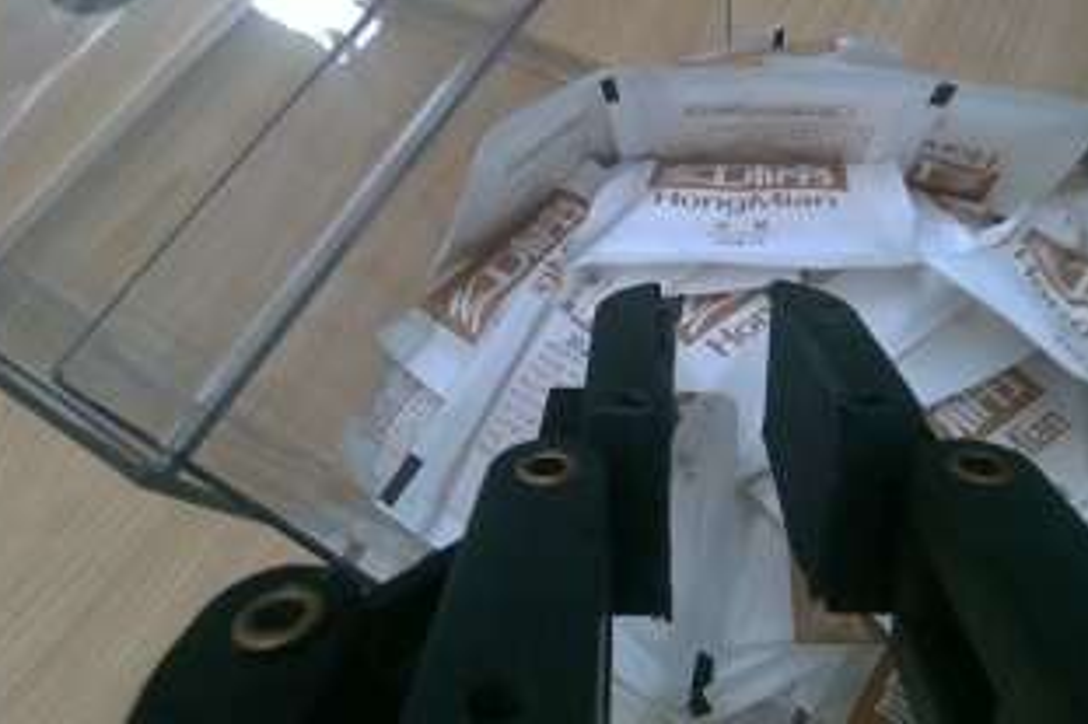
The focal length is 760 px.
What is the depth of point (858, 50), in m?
0.157
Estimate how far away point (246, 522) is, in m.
0.199
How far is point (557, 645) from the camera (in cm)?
5.2
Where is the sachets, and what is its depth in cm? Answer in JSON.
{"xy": [771, 201], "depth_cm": 15.8}
